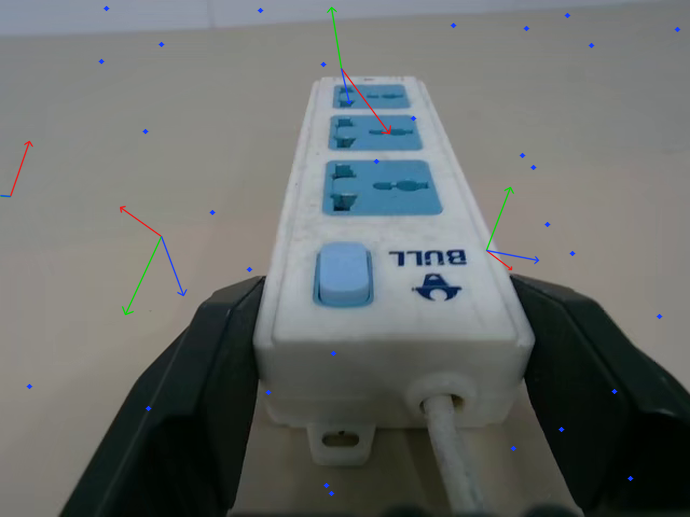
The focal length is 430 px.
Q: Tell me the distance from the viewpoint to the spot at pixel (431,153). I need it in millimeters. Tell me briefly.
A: The camera is 139 millimetres from the spot at pixel (431,153).
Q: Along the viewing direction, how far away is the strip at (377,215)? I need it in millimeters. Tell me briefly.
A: Approximately 110 millimetres.
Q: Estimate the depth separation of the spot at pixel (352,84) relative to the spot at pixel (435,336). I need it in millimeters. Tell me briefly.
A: Roughly 107 millimetres.
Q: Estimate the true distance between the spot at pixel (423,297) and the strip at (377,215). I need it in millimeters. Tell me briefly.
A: The distance is about 31 millimetres.
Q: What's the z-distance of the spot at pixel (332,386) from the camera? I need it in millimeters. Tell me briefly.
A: It's 87 millimetres away.
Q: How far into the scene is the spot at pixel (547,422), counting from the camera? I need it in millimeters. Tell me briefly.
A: I'd estimate 77 millimetres.
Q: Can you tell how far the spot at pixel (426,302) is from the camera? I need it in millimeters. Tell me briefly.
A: Estimated at 86 millimetres.
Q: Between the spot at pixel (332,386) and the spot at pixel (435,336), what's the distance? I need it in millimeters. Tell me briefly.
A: Around 24 millimetres, point to point.
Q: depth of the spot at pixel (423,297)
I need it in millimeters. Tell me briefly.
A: I'd say 87 millimetres.
